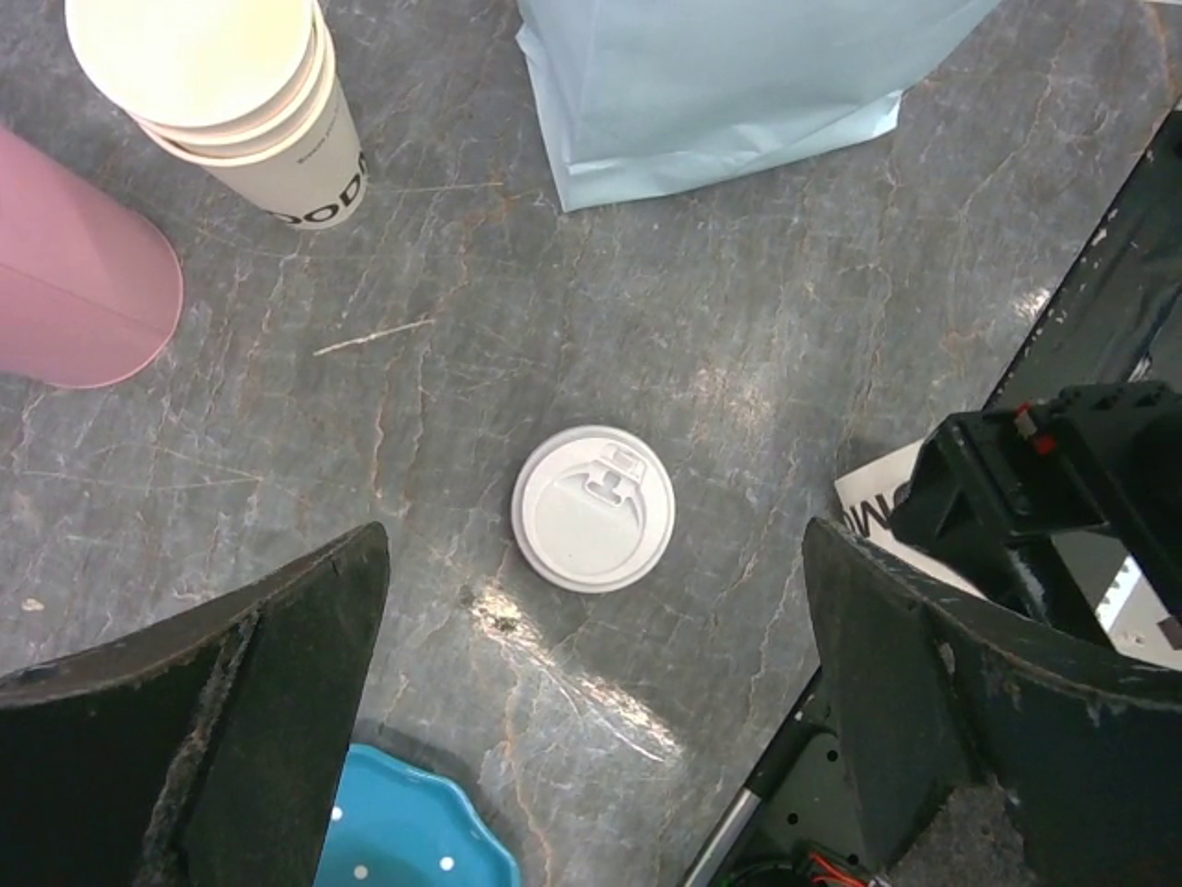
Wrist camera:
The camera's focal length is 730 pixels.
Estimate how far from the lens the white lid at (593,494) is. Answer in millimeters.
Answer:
388 mm.
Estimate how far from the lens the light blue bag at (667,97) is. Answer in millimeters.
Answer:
299 mm.
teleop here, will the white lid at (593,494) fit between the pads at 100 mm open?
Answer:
Yes.
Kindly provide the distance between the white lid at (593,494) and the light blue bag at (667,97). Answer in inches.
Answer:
7.7 in.
